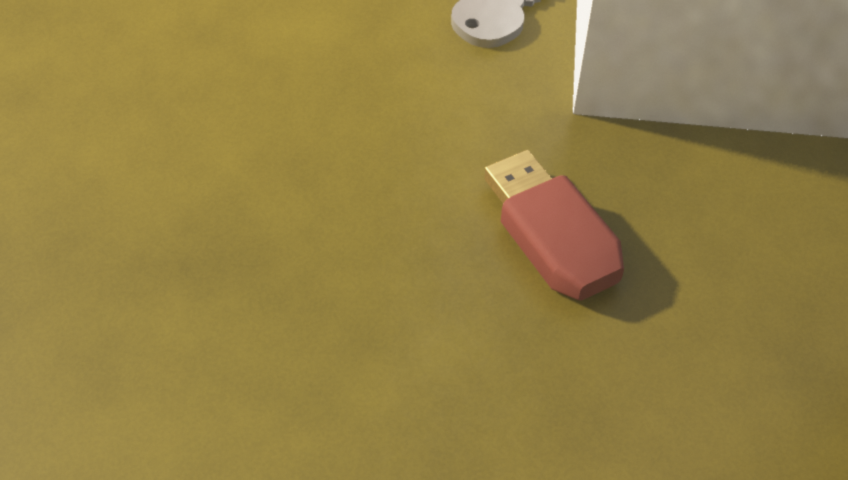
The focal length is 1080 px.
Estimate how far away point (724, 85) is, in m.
0.26
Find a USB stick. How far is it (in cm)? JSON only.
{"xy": [556, 227], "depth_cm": 23.9}
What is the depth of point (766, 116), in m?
0.27
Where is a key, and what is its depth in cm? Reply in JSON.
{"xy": [489, 21], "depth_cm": 29.0}
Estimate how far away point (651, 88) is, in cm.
26.3
